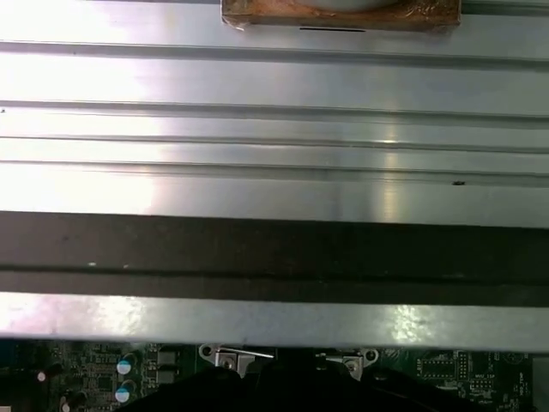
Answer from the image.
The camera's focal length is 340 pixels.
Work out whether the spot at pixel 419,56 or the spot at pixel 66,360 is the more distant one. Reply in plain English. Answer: Probably the spot at pixel 419,56.
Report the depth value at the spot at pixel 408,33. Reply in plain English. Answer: About 9.1 inches.
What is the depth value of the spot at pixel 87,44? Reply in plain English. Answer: 8.9 inches.
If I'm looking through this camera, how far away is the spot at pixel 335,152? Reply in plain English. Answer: 9.2 inches or so.
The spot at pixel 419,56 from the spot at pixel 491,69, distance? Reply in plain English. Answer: About 2.0 inches, straight-line.
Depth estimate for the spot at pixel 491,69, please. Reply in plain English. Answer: Somewhere near 9.1 inches.
